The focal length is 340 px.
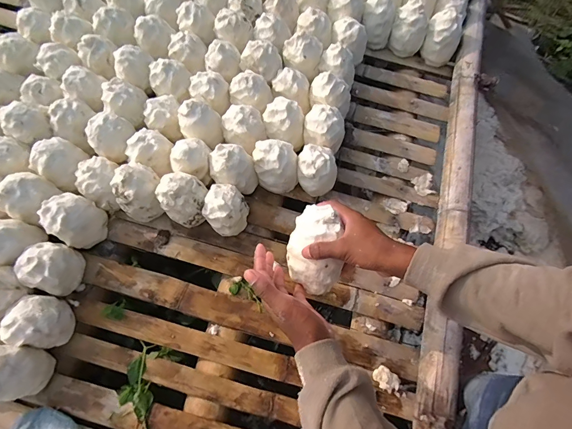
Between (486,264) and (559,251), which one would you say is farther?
(559,251)

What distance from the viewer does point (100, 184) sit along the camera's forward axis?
2.010 feet

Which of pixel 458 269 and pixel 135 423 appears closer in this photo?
pixel 458 269

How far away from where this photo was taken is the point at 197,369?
0.595 meters

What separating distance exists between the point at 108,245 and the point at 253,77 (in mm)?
441

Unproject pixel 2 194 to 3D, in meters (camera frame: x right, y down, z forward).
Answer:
(-0.480, -0.033, 0.557)

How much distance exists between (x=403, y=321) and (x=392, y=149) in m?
0.380

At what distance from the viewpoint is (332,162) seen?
2.159 feet

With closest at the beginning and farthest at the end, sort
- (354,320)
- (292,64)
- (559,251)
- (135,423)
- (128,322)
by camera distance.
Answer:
(135,423) → (128,322) → (354,320) → (292,64) → (559,251)

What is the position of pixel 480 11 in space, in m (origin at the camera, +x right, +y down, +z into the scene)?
(0.485, -0.507, 0.870)

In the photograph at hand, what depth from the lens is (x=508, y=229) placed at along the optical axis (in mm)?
1312

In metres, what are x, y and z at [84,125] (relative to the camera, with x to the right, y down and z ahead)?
(-0.391, -0.171, 0.643)

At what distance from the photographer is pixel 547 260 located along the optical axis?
137.2cm

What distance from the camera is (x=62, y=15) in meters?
0.686

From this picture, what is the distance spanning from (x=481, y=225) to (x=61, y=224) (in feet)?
4.262

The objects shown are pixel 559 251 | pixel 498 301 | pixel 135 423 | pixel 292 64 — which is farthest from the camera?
pixel 559 251

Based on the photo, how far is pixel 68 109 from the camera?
628mm

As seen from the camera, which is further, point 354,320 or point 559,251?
point 559,251

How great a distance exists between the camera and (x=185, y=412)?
1.893 feet

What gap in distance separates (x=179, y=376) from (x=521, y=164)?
1.356 meters

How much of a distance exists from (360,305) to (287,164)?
30.3cm

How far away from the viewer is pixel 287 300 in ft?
1.272

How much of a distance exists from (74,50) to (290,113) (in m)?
0.481
